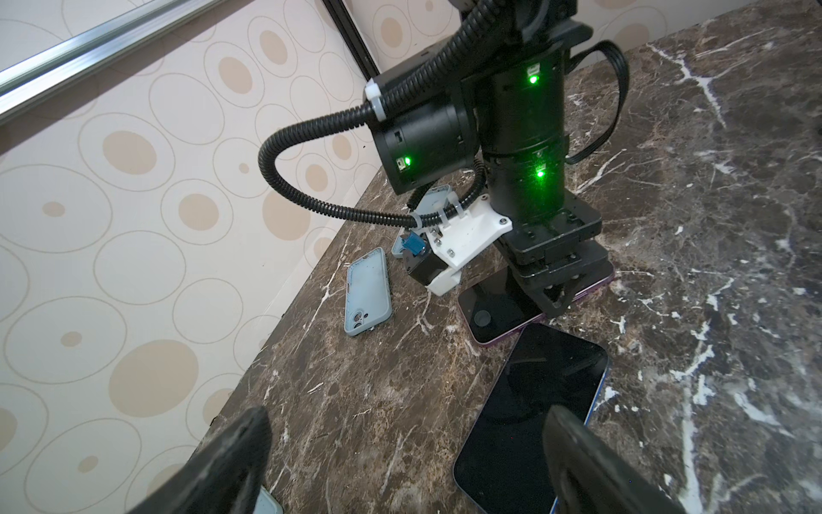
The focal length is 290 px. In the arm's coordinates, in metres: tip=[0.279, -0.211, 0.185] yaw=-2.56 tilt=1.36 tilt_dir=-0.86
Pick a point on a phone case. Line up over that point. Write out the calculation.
Phone case: pixel (369, 309)
Spot straight below the gripper: below the picture
Offset right in the picture ≈ -0.163 m
Offset up in the picture ≈ 0.234 m
Picture right, in the arm's axes = (cos(yaw), sin(yaw)) = (cos(-2.56), sin(-2.56)) = (-0.836, -0.549)
Picture up, in the arm's axes = (-sin(yaw), cos(yaw)) = (0.549, -0.836)
Move = offset right × picture right + offset up × picture up = -0.163 × (-0.836, -0.549) + 0.234 × (0.549, -0.836) = (0.265, -0.106) m
Goal = tip + move = (0.279, -0.211) + (0.265, -0.106) = (0.544, -0.317) m
Length of the move = √(0.265² + (-0.106)²) = 0.285 m
Lined up to begin with (within 0.02 m)? 0.285 ≥ 0.02, so no
